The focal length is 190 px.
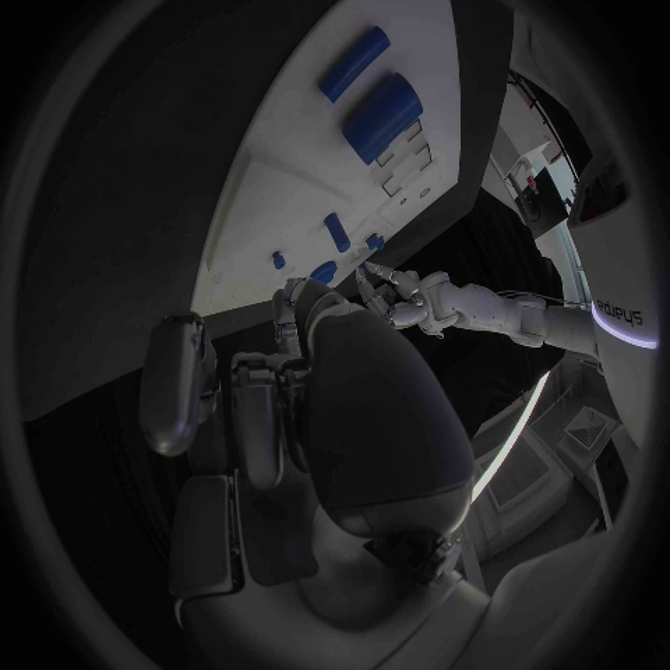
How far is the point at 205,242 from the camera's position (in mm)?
148

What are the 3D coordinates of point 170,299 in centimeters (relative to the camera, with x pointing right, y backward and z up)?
(-18.6, -17.4, 3.3)

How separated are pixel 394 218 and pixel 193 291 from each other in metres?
0.34

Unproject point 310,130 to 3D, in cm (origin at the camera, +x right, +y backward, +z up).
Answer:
(-1.4, -10.5, 11.8)

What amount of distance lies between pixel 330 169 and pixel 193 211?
0.12 meters

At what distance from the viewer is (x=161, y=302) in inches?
6.48

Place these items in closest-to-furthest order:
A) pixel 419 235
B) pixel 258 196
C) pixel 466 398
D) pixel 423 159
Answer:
1. pixel 258 196
2. pixel 423 159
3. pixel 419 235
4. pixel 466 398

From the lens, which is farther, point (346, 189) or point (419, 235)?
point (419, 235)

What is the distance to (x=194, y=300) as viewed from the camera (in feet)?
0.67

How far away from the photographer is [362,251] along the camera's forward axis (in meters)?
0.39

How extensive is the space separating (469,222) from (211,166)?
4.986 feet

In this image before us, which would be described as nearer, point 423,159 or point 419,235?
point 423,159

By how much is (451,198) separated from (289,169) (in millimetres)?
446

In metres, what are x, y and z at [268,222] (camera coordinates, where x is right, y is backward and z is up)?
(-0.056, -0.156, 0.082)

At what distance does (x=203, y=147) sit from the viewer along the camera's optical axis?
80mm

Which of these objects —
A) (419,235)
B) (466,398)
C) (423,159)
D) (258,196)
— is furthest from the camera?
(466,398)

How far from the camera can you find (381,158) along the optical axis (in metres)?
0.15

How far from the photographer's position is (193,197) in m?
0.10

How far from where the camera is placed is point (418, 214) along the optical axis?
0.35 m

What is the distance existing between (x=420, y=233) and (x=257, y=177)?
21.06 inches

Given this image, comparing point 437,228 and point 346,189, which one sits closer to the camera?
point 346,189

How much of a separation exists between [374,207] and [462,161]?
0.630 feet

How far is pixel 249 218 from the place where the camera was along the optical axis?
0.14 metres
